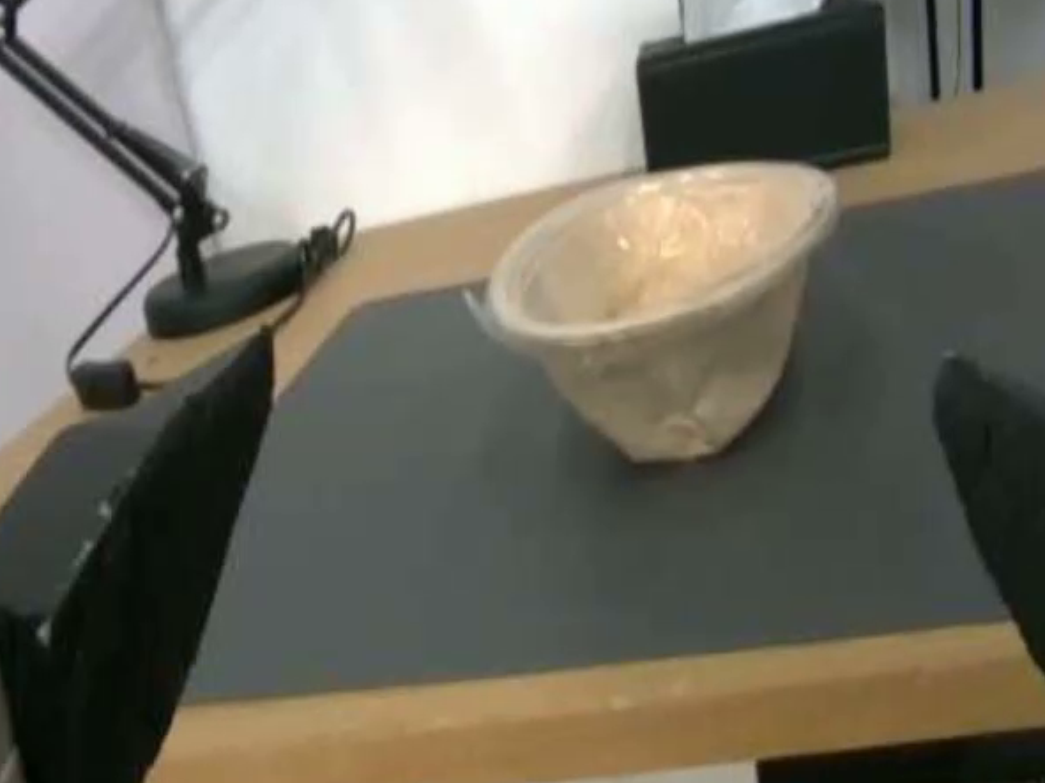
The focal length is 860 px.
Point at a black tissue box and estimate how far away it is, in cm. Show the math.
Location: (798, 87)
Edges: (641, 98), (885, 78)
Apparent span = sqrt((885 - 641)**2 + (98 - 78)**2) = 245 px
Real span ~ 19.3 cm
Distance = focal length * real span / apparent span = 860 * 19.3 / 245 = 67.7 cm
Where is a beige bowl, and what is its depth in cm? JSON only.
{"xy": [651, 326], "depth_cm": 31.0}
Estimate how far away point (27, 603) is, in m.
0.077
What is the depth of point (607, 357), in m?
0.319
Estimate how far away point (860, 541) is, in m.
0.313
